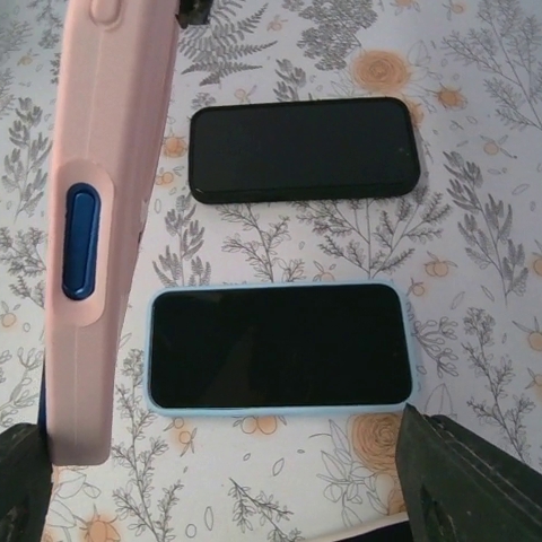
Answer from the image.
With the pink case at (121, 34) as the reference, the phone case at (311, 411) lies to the right in the picture.
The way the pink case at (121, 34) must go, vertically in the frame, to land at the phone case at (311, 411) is down.
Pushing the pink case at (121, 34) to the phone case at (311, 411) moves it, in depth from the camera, farther
